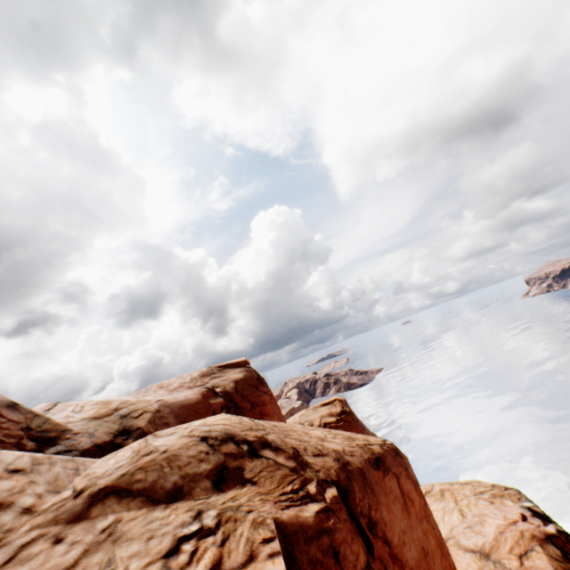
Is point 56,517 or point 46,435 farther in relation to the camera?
point 46,435

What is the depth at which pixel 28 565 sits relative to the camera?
4977 mm

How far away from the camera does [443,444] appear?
54.3 m

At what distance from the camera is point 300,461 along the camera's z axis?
9.34 metres

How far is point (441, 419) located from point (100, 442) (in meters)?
73.4

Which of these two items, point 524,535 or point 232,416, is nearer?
point 232,416

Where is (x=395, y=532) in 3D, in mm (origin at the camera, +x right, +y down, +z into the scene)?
(3730, 8313, 9586)

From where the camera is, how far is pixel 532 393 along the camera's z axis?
198ft

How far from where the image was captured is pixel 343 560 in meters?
6.28

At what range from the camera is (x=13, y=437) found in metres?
8.70

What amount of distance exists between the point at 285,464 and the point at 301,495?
1272 millimetres

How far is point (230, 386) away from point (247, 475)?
31.9 feet

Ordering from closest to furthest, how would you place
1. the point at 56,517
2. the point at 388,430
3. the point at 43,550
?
the point at 43,550
the point at 56,517
the point at 388,430

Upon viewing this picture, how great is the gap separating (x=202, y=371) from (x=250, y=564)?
48.3 feet

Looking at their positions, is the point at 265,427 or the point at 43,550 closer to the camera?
the point at 43,550

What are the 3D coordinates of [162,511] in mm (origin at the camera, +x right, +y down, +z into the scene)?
(-2795, 5173, 6504)

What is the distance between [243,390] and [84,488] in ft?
36.8

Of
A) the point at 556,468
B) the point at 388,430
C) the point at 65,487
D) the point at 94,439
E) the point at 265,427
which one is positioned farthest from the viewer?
the point at 388,430

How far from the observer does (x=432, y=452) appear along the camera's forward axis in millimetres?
53188

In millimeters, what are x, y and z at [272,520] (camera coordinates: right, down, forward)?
(-284, 5189, 6277)

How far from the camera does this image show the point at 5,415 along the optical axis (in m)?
9.23

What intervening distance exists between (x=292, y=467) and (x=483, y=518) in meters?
13.4

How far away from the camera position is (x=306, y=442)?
10969 mm
